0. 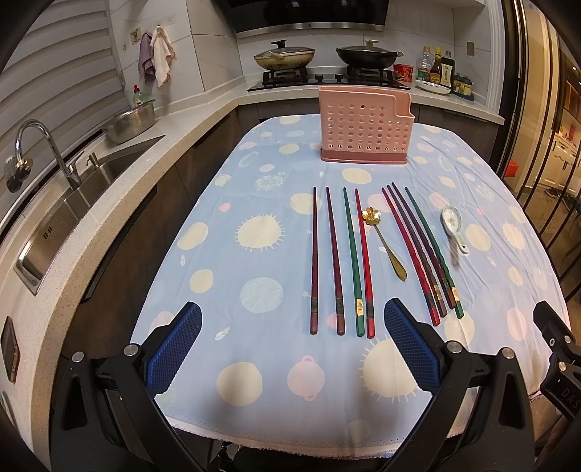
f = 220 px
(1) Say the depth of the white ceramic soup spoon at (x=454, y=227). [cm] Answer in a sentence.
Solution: I'd say 27.3 centimetres.
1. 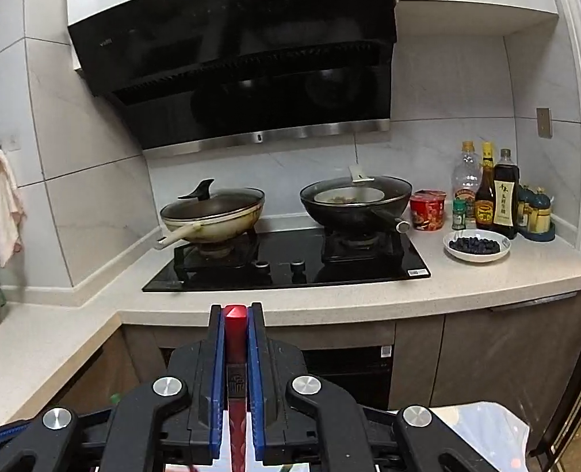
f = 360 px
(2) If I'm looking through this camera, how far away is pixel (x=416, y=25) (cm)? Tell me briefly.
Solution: Roughly 94.2 centimetres.
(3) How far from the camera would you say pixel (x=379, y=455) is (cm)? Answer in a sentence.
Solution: I'd estimate 7.0 centimetres.
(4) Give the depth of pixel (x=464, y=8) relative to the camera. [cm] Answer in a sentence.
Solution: I'd say 73.7 centimetres.
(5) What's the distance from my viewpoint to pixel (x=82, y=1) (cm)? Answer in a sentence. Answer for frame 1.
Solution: Pixel (x=82, y=1) sits about 73.7 centimetres away.
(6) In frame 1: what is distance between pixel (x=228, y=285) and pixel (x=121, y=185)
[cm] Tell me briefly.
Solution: Straight line: 54.9 centimetres.
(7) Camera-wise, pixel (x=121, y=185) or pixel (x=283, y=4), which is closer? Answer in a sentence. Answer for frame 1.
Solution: Pixel (x=283, y=4) is closest.
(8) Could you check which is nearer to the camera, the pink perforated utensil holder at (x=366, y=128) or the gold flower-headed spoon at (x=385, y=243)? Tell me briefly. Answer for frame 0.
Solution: The gold flower-headed spoon, I think.
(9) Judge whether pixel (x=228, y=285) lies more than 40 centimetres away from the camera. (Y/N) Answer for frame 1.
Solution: Y.
